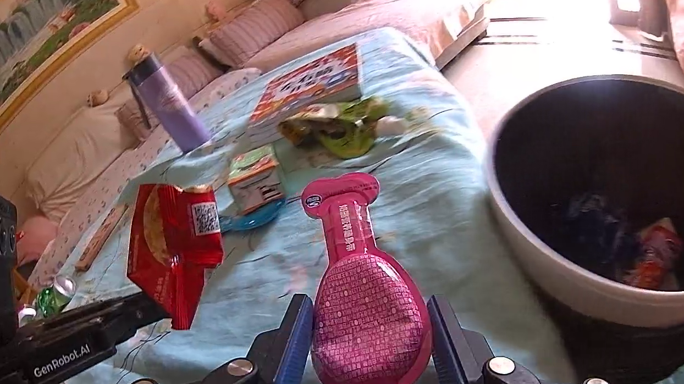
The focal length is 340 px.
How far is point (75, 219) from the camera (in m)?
1.275
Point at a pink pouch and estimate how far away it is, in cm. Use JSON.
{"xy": [373, 338], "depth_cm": 10.6}
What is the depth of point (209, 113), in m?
0.688
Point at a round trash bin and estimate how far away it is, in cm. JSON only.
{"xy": [611, 154], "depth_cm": 22.8}
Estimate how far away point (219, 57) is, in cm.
192.3
